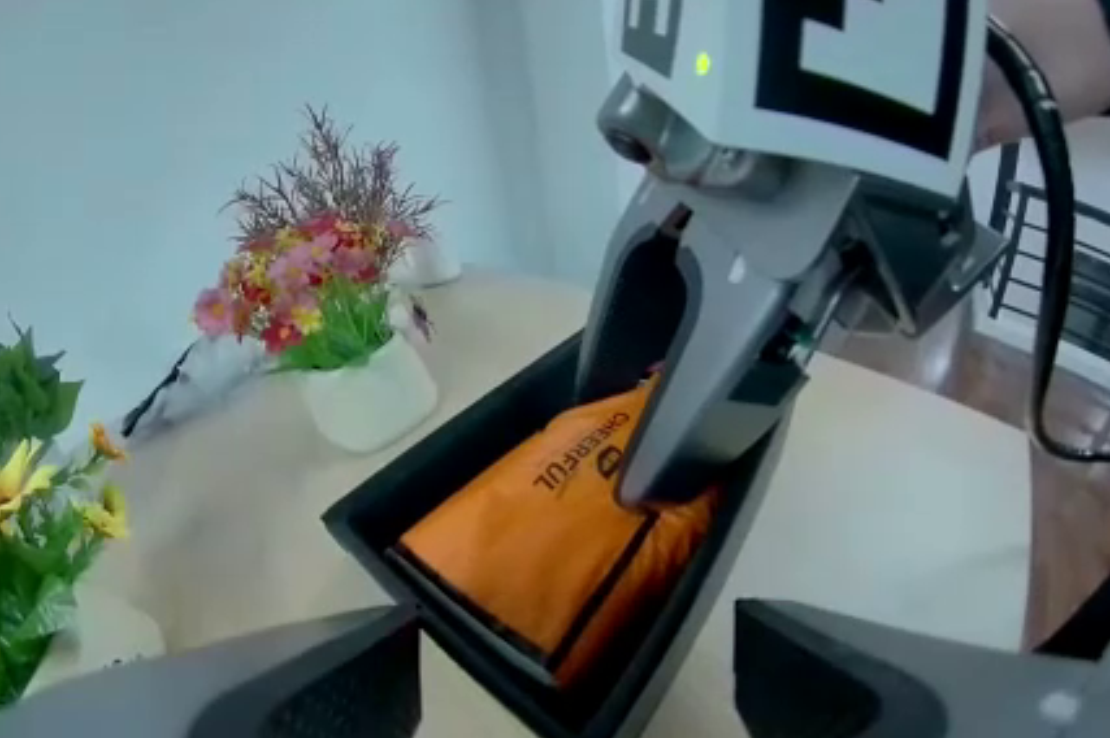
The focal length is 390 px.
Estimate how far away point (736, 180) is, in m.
0.100
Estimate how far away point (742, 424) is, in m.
0.121
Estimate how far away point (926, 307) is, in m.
0.098
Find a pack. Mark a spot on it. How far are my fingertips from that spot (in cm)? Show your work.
Where the fingertips would meet: pixel (609, 604), depth ≈ 11.0 cm
Pack: pixel (529, 531), depth ≈ 13.6 cm
Forward = object depth − fingertip depth = 13.6 − 11.0 = 2.6 cm
Right of the fingertips ≈ -2.7 cm
Down from the fingertips ≈ -1.5 cm
Straight-line distance = √(forward² + right² + down²) = √(2.6² + (-2.7)² + (-1.5)²) = 4.0 cm
